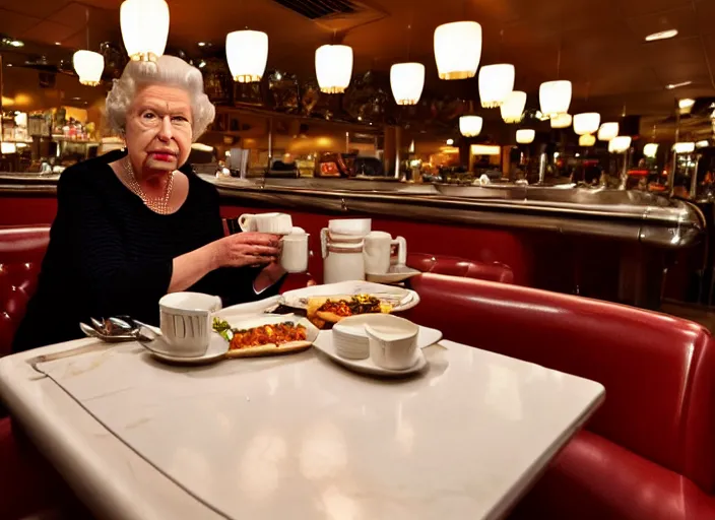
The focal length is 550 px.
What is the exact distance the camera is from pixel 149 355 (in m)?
1.01

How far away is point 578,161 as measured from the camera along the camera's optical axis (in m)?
10.1

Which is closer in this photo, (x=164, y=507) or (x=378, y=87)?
(x=164, y=507)

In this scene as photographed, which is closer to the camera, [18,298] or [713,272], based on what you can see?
[18,298]

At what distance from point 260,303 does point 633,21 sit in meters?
6.04

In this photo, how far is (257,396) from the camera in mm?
841

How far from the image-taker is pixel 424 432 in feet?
2.43

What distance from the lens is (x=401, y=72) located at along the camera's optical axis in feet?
20.1

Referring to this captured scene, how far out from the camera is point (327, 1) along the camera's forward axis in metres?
5.07

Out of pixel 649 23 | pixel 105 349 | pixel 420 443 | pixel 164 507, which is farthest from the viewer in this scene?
pixel 649 23

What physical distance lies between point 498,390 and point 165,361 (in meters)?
0.58

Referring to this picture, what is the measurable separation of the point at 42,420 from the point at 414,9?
5.73 m

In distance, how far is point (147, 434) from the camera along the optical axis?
2.31ft

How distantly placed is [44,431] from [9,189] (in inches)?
131

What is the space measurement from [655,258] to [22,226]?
8.25 ft

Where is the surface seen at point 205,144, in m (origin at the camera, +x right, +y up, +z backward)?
(-2.42, 1.84, -8.70)

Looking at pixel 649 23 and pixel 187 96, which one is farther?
pixel 649 23

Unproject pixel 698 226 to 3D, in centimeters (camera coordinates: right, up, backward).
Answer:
(118, 11, -189)

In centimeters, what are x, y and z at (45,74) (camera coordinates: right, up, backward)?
(-439, 261, -767)

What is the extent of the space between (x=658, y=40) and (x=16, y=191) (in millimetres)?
6742

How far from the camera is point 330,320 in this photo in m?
1.19

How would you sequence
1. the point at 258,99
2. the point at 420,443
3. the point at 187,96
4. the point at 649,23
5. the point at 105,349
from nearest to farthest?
the point at 420,443 → the point at 105,349 → the point at 187,96 → the point at 649,23 → the point at 258,99

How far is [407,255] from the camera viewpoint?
2.19 meters
